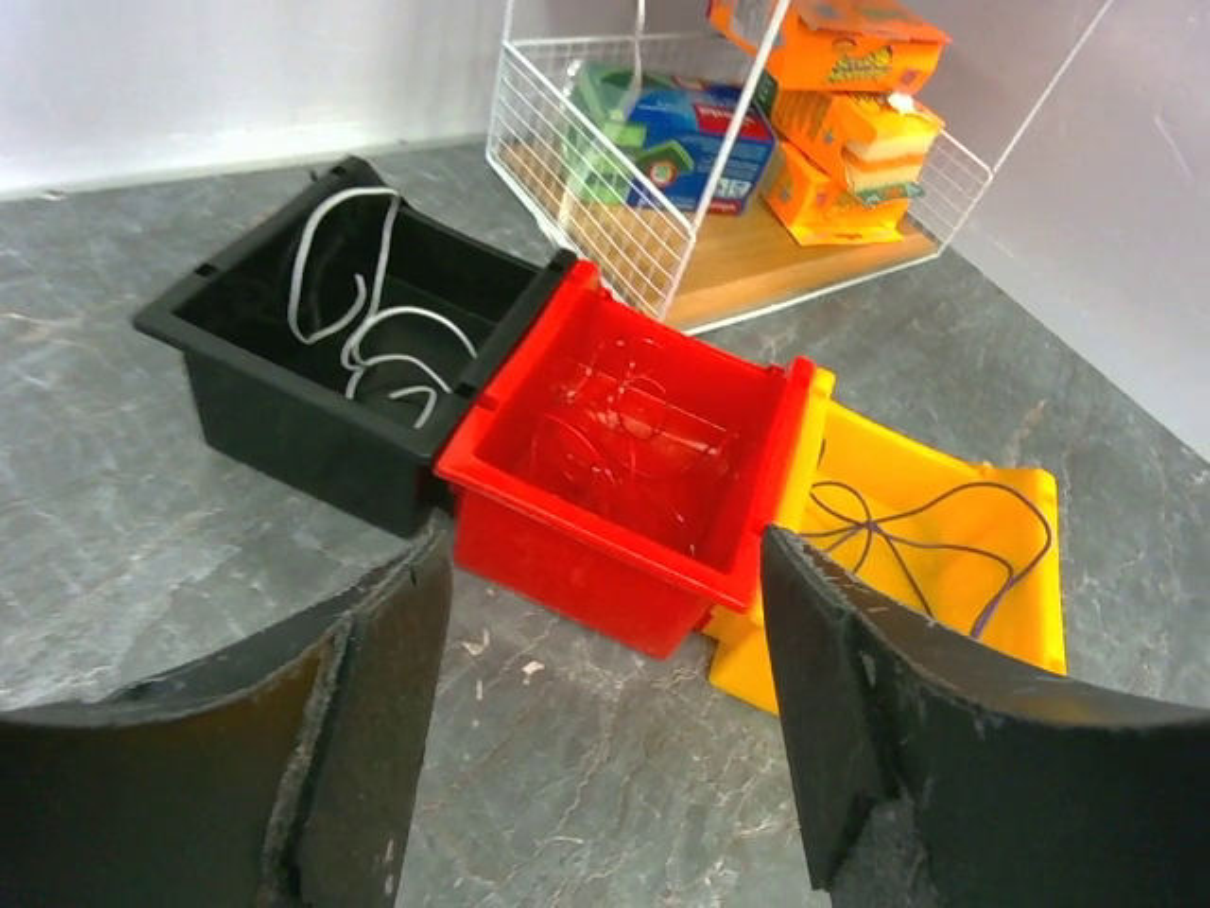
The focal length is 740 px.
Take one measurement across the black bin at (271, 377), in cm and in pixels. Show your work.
Physical size: about 11.8 cm
Opposite edges: (214, 257), (475, 394)
Apparent size = sqrt((475 - 214)^2 + (394 - 257)^2) = 295 px
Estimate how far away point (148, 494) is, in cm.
30.4
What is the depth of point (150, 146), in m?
0.427
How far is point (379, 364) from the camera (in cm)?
37.4
